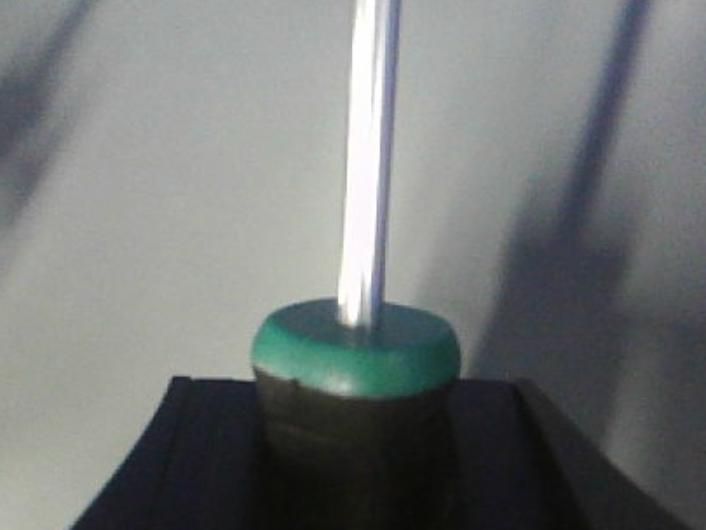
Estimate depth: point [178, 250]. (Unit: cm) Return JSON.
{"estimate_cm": 21.3}

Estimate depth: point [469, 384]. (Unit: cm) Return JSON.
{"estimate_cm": 10.9}

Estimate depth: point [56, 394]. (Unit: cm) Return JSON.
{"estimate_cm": 21.2}

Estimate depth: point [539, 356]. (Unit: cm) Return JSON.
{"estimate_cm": 17.3}

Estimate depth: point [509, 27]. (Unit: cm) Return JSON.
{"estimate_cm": 20.0}

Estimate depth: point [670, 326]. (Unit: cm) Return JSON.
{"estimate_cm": 16.7}

